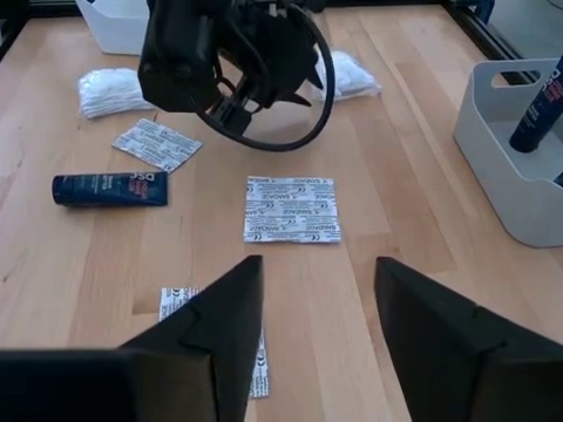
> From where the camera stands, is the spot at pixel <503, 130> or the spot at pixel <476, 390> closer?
The spot at pixel <476, 390>
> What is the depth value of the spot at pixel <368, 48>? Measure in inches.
About 22.8 inches
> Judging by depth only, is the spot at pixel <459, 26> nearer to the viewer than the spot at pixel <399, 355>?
No
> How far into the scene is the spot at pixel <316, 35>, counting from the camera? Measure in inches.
About 13.1 inches
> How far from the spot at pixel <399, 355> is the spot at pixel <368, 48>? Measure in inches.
About 22.6 inches
